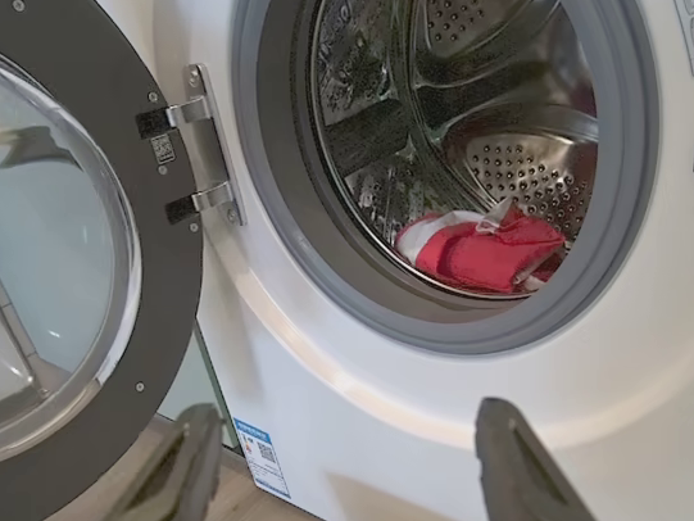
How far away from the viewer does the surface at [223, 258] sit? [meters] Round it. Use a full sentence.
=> The range from the camera to the surface at [223, 258] is 0.61 m.
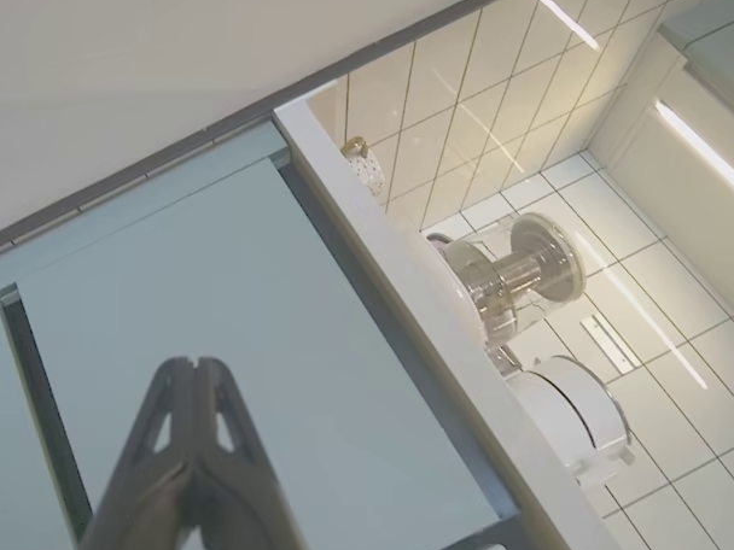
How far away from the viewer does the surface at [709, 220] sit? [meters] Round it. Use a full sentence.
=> The range from the camera to the surface at [709, 220] is 1.23 m.
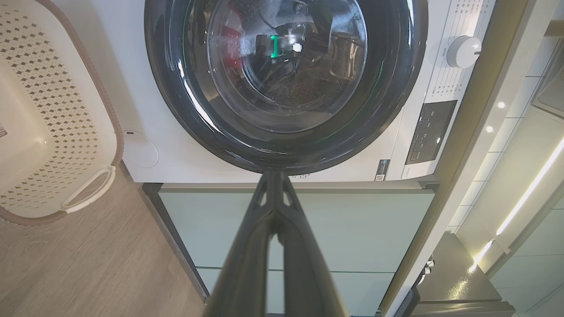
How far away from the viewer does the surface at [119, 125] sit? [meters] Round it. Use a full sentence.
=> The range from the camera to the surface at [119, 125] is 0.42 m.
